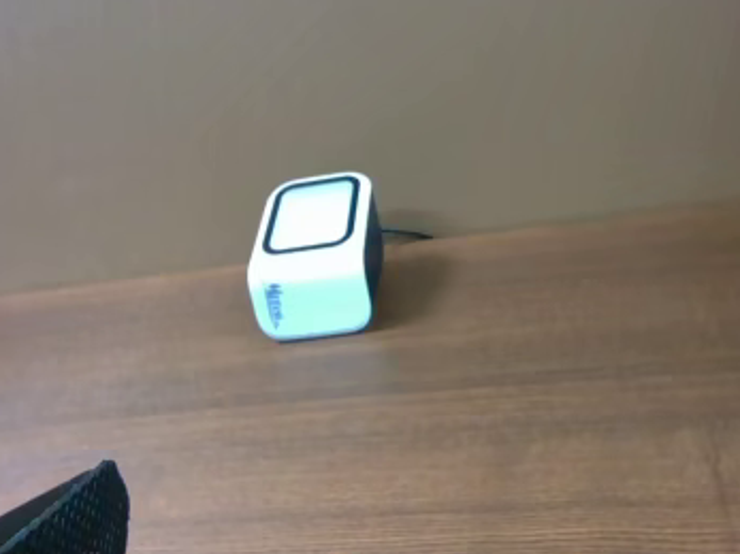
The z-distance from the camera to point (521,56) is 55 centimetres.
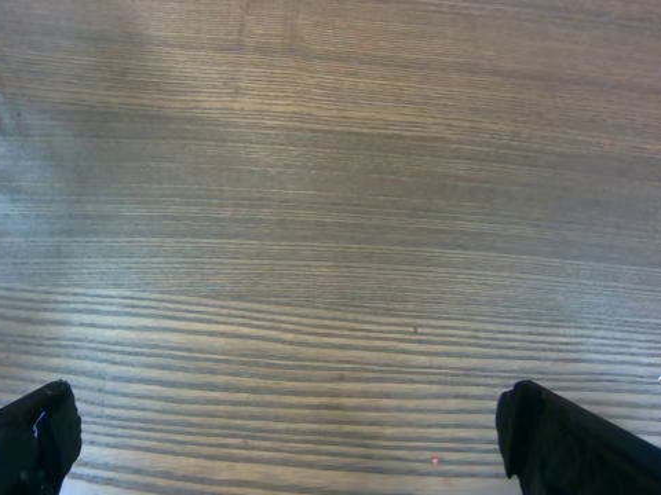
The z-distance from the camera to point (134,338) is 26 centimetres.
